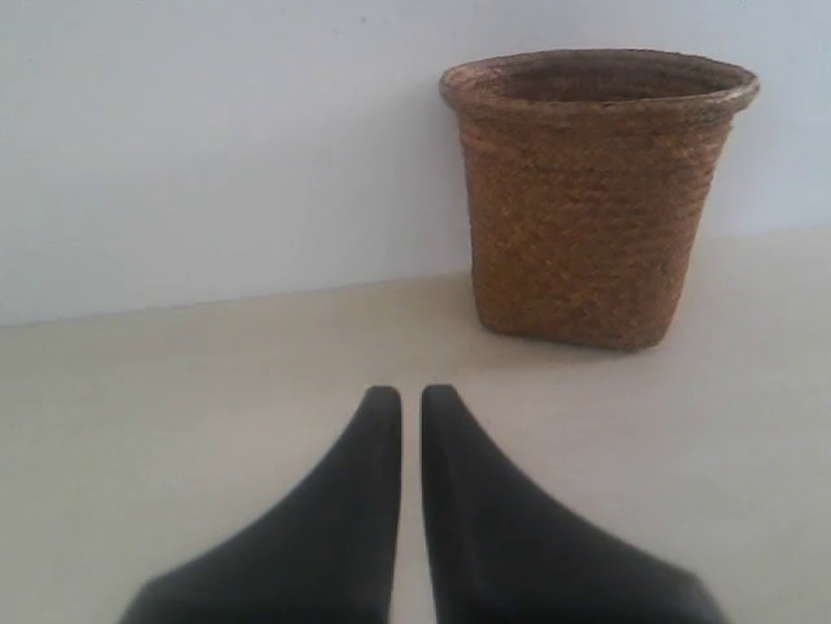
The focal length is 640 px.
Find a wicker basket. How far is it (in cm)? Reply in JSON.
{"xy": [596, 195], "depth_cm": 47.3}
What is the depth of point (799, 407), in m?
0.47
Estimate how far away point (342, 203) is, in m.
0.64
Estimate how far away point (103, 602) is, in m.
0.34
